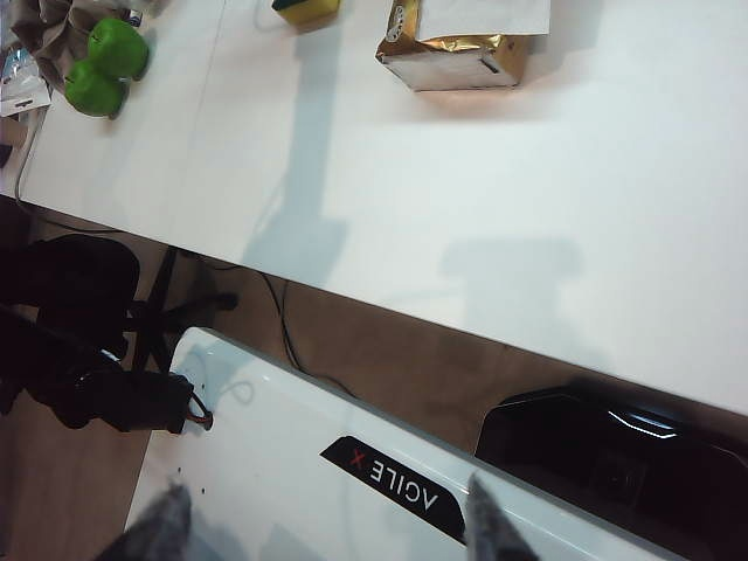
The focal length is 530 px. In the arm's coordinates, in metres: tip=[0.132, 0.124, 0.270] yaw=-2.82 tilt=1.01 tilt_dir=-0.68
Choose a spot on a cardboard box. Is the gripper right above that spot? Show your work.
Cardboard box: at (479, 47)
Where the gripper would land: (678, 443)
Gap right in the picture ~ -0.076 m
Gap up in the picture ~ 0.240 m
Picture right, in the arm's axes = (cos(yaw), sin(yaw)) = (cos(-2.82), sin(-2.82)) = (-0.949, -0.316)
Picture up, in the arm's axes = (-sin(yaw), cos(yaw)) = (0.316, -0.949)
Move = gap right * picture right + gap up * picture up = -0.076 * (-0.949, -0.316) + 0.240 * (0.316, -0.949) = (0.148, -0.204) m
New position = tip + move = (0.132, 0.124) + (0.148, -0.204) = (0.280, -0.080) m
Length of the move = sqrt(0.148**2 + (-0.204)**2) = 0.252 m
Lined up (within 0.02 m)? 0.252 >= 0.02, so no
